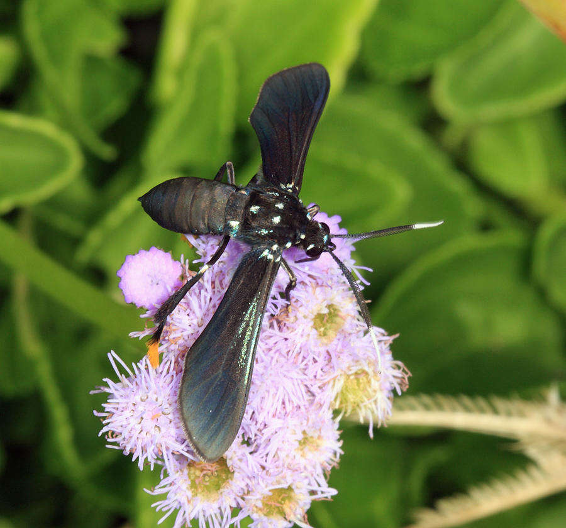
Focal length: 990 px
### Where along the depth axis is the pale lavender floret located at (x=143, y=411), counting from the camera in cm?
The picture puts the pale lavender floret located at (x=143, y=411) at a depth of 7.8 centimeters.

### For this image, is the camera closer to pixel (x=78, y=424) or not, when compared with the black moth located at (x=258, y=267)?
no

### Pixel (x=190, y=192) or pixel (x=260, y=35): which one is nearer the camera?
Measured from the camera, the closer of pixel (x=190, y=192) and pixel (x=260, y=35) is pixel (x=190, y=192).

